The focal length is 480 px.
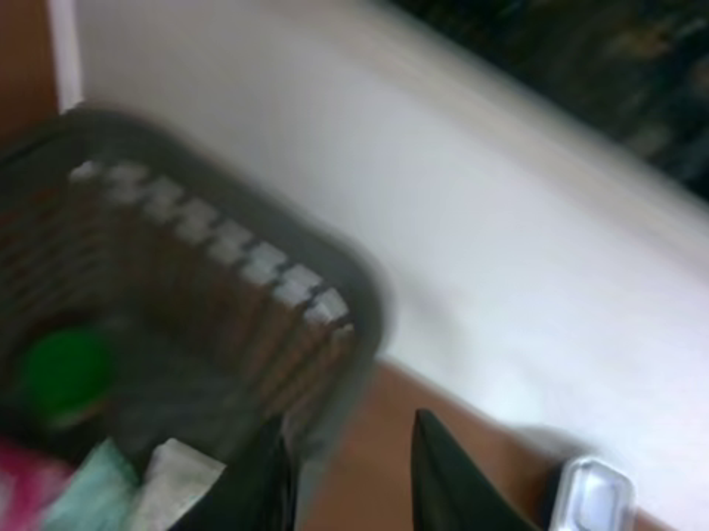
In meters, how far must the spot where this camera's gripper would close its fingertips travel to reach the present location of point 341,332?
0.293

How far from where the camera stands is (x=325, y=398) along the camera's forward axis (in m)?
0.324

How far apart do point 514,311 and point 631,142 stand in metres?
0.214

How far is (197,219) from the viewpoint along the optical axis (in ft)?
1.371

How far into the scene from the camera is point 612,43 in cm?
41.1

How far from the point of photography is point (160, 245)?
17.99 inches

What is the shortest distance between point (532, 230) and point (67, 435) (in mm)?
499

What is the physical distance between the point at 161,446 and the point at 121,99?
1.321 ft

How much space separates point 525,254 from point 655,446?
0.337 metres

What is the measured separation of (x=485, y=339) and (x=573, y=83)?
309mm

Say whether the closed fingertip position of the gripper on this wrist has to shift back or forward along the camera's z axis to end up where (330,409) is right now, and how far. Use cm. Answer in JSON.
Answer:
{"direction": "forward", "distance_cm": 21.8}

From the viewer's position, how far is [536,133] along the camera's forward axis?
426 mm

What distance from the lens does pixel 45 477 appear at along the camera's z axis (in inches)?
15.33

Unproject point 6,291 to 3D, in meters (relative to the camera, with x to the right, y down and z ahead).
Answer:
(-0.283, 0.021, 0.388)

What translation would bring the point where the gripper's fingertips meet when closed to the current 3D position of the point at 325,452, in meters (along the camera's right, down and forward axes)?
(-0.017, 0.080, 0.197)

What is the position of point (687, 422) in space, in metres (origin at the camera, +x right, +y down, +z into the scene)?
(0.396, 0.187, 0.562)

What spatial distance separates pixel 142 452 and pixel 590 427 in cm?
54.5

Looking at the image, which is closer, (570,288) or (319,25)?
(319,25)

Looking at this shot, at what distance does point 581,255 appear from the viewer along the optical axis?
0.478m

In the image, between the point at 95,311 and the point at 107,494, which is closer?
the point at 107,494

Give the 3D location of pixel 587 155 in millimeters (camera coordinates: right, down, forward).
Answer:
(211, -100, 433)

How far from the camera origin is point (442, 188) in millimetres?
488

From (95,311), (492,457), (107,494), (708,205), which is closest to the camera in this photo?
(107,494)

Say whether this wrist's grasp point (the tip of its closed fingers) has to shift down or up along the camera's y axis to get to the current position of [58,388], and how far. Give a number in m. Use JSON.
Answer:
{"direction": "down", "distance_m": 0.077}

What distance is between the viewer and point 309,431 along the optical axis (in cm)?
30.4

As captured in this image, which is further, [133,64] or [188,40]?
[133,64]

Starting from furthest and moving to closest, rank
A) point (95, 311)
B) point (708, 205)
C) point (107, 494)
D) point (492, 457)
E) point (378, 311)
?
point (492, 457) → point (95, 311) → point (708, 205) → point (107, 494) → point (378, 311)
